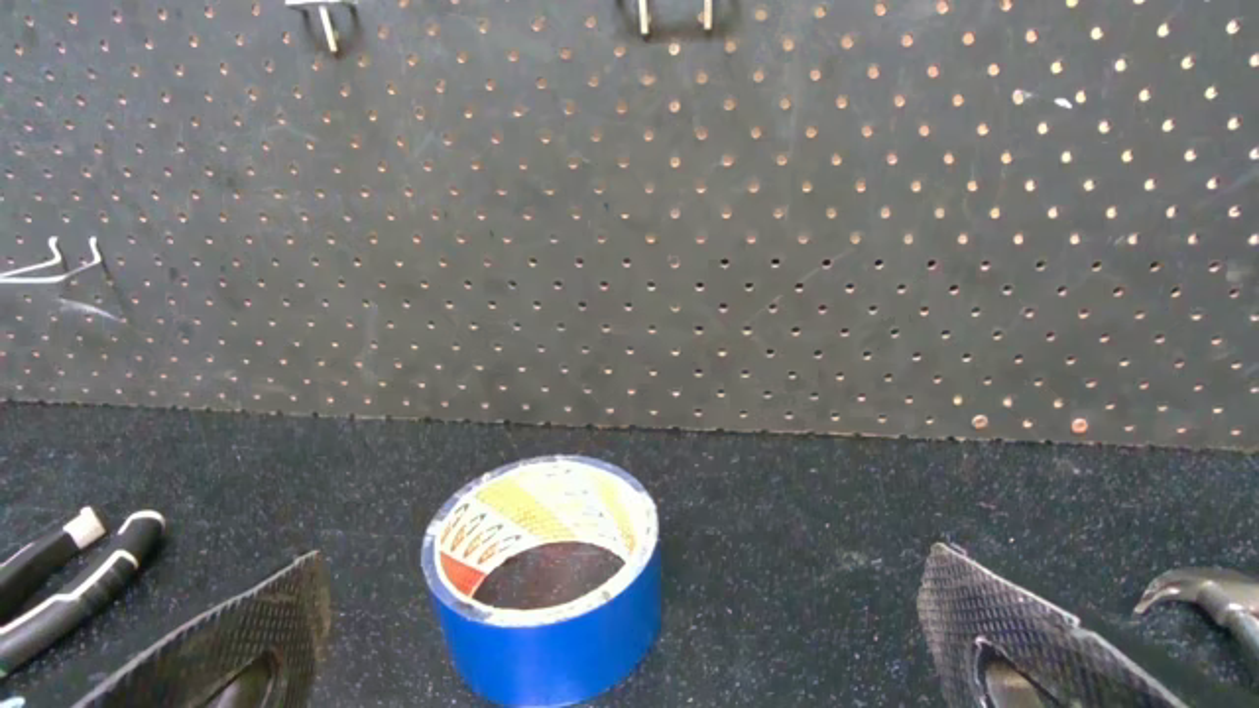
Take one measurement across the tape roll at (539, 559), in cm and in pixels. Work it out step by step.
Real size: about 8.9 cm
Edges: (427, 581), (659, 581)
Size in pixels = 659 - 427 = 232 px
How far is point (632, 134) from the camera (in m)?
0.317
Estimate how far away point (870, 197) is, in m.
0.314
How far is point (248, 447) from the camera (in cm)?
39.2
